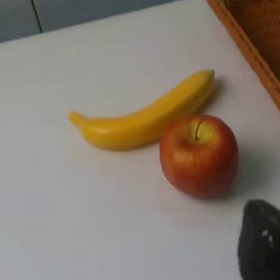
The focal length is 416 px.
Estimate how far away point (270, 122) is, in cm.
49.5
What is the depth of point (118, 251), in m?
0.42
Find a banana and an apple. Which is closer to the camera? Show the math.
Banana: at (144, 121), depth ≈ 49.0 cm
Apple: at (200, 155), depth ≈ 40.1 cm
Depths: 40.1 < 49.0
Answer: apple
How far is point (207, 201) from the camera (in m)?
0.44
